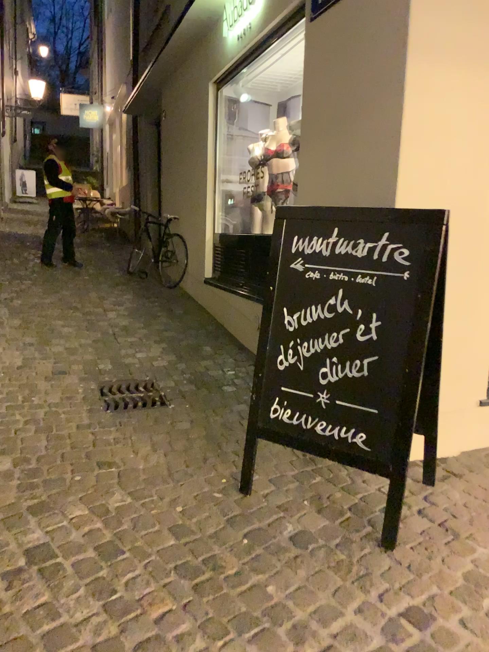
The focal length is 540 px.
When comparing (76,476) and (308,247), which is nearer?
(308,247)

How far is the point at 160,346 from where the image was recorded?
429cm

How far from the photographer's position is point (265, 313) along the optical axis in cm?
226

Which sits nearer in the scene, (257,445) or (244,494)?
(244,494)

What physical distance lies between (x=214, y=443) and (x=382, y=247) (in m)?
1.34

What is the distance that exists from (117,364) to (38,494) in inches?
66.1

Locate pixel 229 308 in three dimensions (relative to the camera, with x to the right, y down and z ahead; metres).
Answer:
(-0.12, -0.09, 4.57)

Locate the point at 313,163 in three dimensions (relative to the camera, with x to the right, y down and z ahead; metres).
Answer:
(0.40, -0.90, 3.11)

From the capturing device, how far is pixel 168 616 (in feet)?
5.35

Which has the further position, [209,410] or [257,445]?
[209,410]

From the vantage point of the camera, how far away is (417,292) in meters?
1.95

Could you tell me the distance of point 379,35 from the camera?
8.18ft

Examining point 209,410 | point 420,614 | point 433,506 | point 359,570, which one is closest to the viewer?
point 420,614

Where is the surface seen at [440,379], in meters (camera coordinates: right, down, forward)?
(1.00, 0.31, 2.73)

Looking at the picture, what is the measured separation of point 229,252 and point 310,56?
204 cm

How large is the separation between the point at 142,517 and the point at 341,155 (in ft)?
6.71

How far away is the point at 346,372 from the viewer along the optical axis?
210cm

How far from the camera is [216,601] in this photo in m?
1.71

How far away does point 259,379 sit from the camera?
89.1 inches

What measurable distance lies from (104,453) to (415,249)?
169 cm

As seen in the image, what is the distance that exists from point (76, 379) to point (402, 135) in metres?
2.42

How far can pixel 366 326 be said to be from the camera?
206 centimetres

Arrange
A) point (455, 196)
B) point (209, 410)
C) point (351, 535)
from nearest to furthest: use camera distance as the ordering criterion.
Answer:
1. point (351, 535)
2. point (455, 196)
3. point (209, 410)
